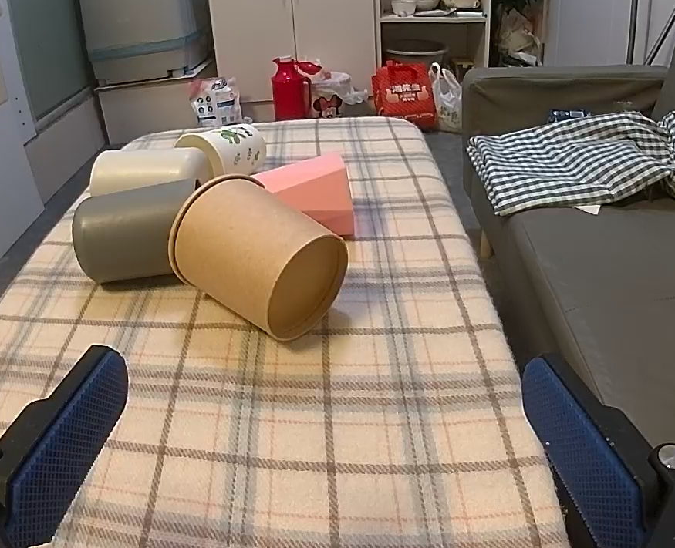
What depth does the camera see the spot at <356, 527> at in metres? Number only.
0.205
Tell me the distance between the spot at <319, 304> and the spot at <412, 277>. (Unit: metres) Number only.
0.078
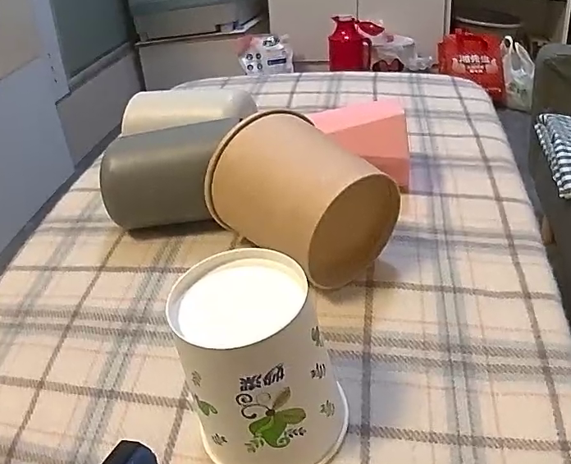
What depth does the camera see the spot at <506, 47> at in metres? Number only.
1.658
Tell me the distance between the spot at <488, 186> and the spot at <209, 241>. (Unit: metres) Number only.
0.214
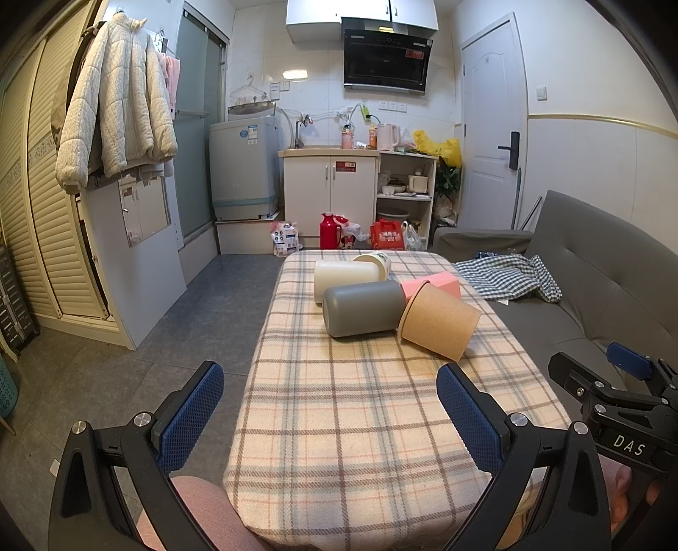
What depth does the camera see the spot at <380, 218> at in metres? Number only.
1.863
Tell me the distance between the spot at <487, 211> and the spot at <487, 359>. (Unit: metres) Number only.
1.735
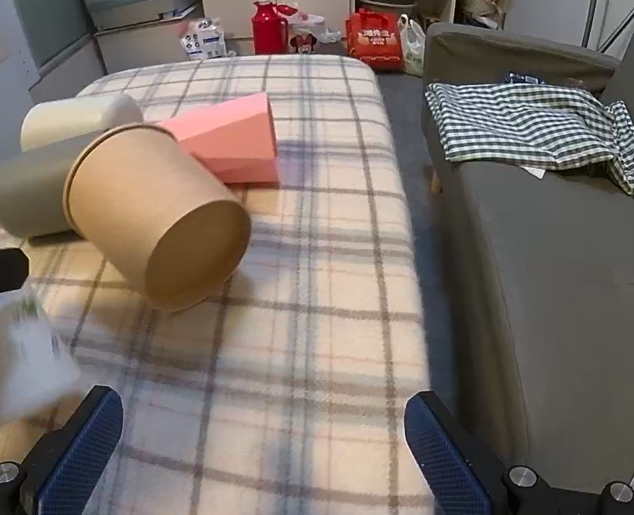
What depth does the camera see the spot at <190, 193> at in metres? Number only.
0.183
Tell me the distance between the spot at <163, 225> and the spot at <266, 97>. (Unit: metres) Number only.
0.142
